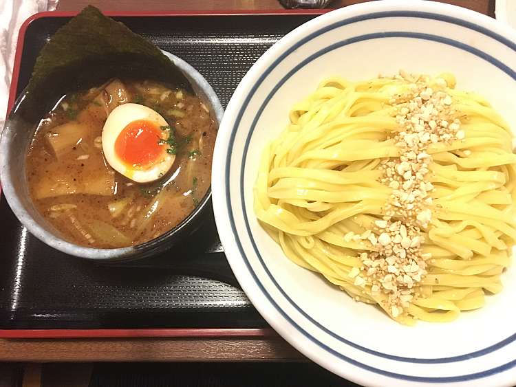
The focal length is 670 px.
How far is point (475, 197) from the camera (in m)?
0.375
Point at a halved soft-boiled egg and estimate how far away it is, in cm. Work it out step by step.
Location: (138, 143)
Endpoints: (115, 108), (160, 177)
Span in pixels = √((160 - 115)² + (177 - 108)²) = 82 px
True span ≈ 5.2 cm
Depth = focal length · true span / span in pixels = 670 · 5.2 / 82 = 42.5 cm
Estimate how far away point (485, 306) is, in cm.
36.9
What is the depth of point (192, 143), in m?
0.426
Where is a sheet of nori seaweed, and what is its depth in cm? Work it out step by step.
Location: (93, 60)
Endpoints: (32, 74), (157, 48)
Span in pixels = √((157 - 32)² + (74 - 48)²) = 128 px
True span ≈ 8.1 cm
Depth = focal length · true span / span in pixels = 670 · 8.1 / 128 = 42.4 cm
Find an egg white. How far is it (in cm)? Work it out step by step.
Location: (115, 130)
Endpoints: (118, 106), (148, 181)
Span in pixels = √((148 - 118)² + (181 - 106)²) = 81 px
True span ≈ 5.2 cm
Depth = focal length · true span / span in pixels = 670 · 5.2 / 81 = 43.0 cm
